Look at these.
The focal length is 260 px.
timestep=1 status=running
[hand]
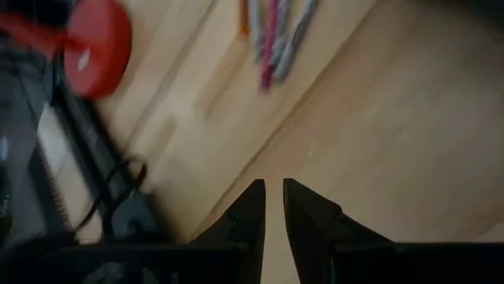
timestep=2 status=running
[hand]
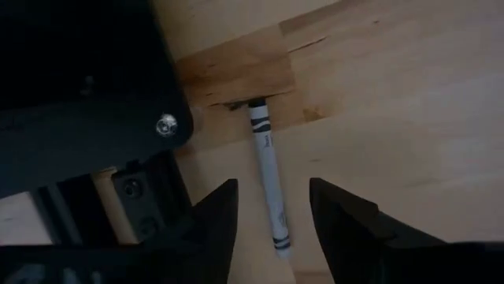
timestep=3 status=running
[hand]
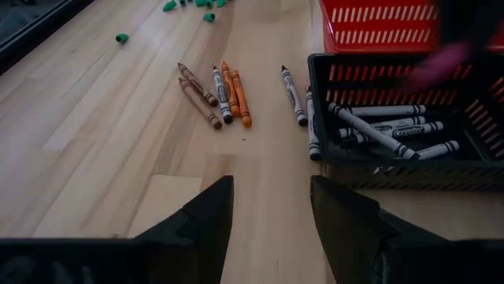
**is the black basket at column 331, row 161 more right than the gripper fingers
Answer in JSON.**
{"answer": true}

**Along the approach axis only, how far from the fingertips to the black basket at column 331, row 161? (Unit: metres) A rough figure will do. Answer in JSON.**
{"answer_m": 0.04}

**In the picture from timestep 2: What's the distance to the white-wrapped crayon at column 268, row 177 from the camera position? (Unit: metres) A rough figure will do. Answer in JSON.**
{"answer_m": 0.13}

